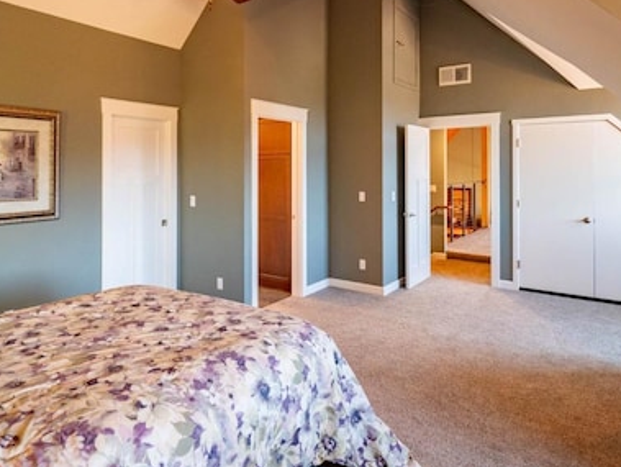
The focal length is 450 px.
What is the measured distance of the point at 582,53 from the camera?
2222 millimetres

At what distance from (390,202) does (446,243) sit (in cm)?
297

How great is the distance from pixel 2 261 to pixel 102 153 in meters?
1.14

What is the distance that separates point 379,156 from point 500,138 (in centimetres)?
143

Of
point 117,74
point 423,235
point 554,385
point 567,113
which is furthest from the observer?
point 423,235

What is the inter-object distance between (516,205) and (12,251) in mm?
4919

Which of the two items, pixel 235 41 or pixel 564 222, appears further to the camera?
pixel 564 222

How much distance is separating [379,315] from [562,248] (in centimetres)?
219

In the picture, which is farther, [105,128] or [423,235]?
[423,235]

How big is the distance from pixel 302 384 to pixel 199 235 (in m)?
2.83

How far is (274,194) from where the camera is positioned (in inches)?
210

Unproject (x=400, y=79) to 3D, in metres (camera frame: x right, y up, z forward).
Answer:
(1.03, 1.80, 5.16)

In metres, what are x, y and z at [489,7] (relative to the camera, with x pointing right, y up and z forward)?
(1.41, 1.81, 3.51)

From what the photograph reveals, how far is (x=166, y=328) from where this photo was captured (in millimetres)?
1991

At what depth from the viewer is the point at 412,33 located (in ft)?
17.6

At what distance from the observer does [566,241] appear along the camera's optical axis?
16.5 feet

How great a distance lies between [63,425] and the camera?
48.9 inches

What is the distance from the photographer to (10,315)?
6.87 feet

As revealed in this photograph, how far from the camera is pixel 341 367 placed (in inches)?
83.7

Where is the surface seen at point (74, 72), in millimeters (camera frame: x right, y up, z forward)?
(-1935, 1317, 3438)

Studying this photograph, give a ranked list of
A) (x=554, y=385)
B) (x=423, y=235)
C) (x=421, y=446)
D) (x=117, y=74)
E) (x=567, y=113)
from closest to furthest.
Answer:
1. (x=421, y=446)
2. (x=554, y=385)
3. (x=117, y=74)
4. (x=567, y=113)
5. (x=423, y=235)

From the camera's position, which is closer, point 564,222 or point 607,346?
point 607,346

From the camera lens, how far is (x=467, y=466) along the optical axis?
232 cm
